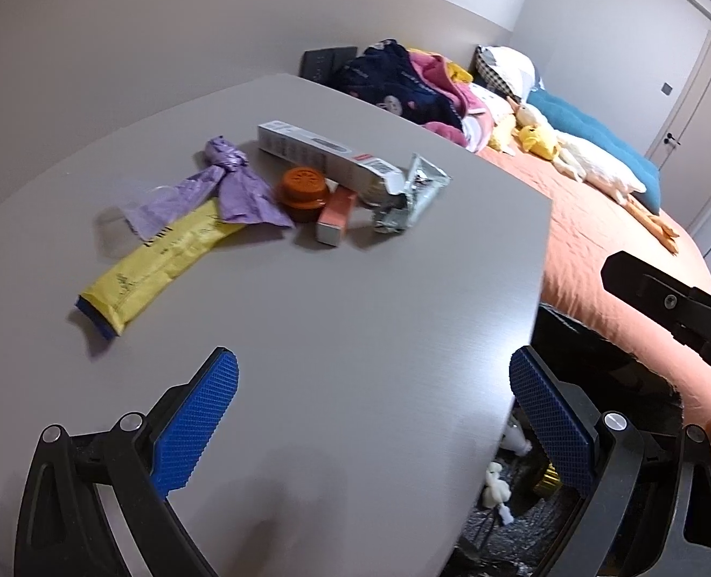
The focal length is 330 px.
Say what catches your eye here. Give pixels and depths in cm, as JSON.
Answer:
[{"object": "yellow packet", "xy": [158, 263], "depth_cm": 18.6}]

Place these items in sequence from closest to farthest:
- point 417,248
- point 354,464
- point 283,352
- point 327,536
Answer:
point 327,536 < point 354,464 < point 283,352 < point 417,248

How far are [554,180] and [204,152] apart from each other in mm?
1332

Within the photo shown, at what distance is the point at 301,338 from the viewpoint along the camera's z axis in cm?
20.6

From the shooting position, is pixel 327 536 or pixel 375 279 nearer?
pixel 327 536

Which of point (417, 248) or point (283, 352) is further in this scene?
point (417, 248)

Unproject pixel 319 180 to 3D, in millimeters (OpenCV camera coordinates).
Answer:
(-30, -86, 255)

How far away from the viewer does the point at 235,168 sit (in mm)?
275

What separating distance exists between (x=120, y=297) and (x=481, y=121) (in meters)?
0.98

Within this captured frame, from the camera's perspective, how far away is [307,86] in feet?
1.52

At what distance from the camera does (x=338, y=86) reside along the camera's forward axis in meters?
0.59

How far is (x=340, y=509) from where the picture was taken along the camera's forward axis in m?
0.15

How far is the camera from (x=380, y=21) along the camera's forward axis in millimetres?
606

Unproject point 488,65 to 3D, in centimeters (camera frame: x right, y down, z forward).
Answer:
(70.5, -119.2, 138.8)

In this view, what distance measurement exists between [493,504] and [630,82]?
3.13m

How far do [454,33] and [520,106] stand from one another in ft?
2.00

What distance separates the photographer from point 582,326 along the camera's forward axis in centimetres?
38.7

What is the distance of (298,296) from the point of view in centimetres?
22.4
